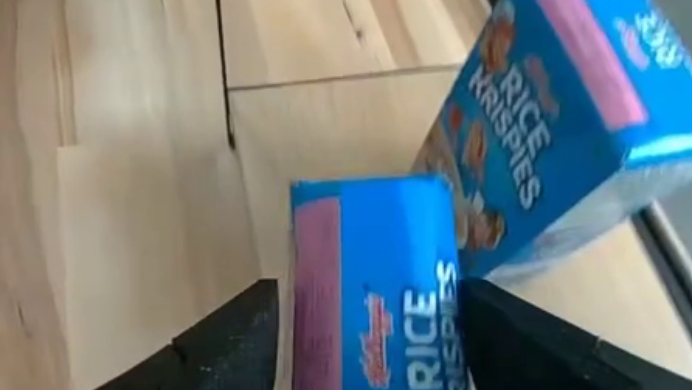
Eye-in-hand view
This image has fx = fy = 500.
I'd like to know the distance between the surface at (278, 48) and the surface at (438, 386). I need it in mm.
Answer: ~291 millimetres
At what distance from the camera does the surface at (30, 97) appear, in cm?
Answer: ~29.8 centimetres
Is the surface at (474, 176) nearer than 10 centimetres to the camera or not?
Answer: no
